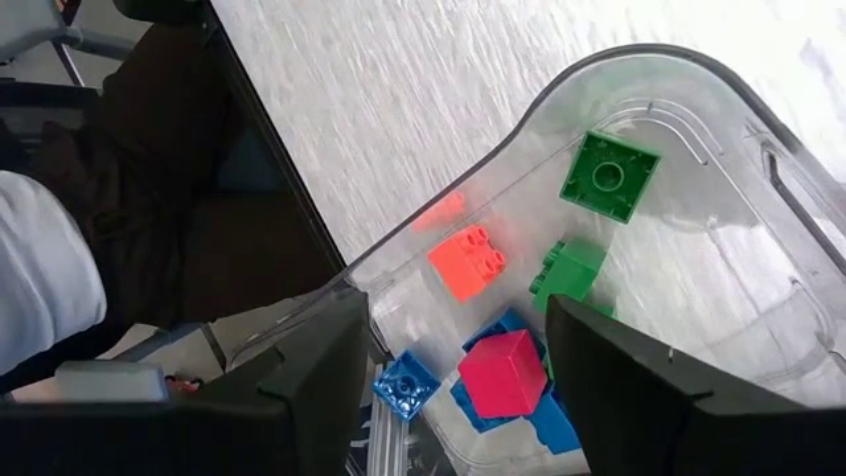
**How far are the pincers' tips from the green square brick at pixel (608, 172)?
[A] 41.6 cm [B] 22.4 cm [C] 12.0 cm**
[C]

